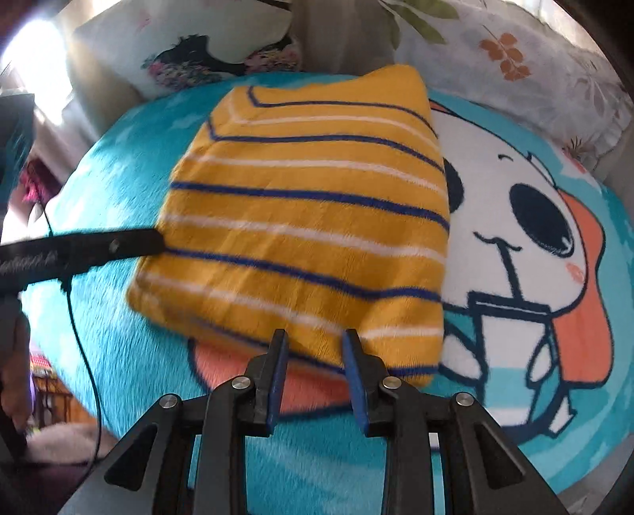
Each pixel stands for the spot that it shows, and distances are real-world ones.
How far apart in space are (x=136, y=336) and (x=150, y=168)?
0.674 ft

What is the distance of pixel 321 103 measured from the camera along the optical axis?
155 mm

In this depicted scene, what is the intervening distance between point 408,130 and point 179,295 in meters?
0.184

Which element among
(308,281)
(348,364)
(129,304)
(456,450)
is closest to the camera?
(456,450)

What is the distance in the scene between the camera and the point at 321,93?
0.162 m

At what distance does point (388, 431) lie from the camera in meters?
0.063

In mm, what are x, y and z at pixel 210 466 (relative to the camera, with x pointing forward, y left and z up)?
(42, 26, -48)

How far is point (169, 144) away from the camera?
0.248 metres

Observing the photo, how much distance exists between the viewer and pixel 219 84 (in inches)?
11.43

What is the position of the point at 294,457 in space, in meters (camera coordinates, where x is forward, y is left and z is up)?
(0.117, 0.012, -0.114)

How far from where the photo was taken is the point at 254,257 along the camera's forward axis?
12.9 cm

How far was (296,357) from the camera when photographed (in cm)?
12.6

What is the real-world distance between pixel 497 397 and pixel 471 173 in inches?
8.01

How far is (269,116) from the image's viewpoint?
0.504 feet

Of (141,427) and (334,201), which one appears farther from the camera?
(334,201)

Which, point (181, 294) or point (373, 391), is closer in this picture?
point (373, 391)

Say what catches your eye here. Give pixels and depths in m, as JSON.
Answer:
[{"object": "star blanket", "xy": [119, 317], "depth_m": 0.163}, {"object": "striped sweater", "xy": [309, 222], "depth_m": 0.127}]

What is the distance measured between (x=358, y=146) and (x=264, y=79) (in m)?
0.287
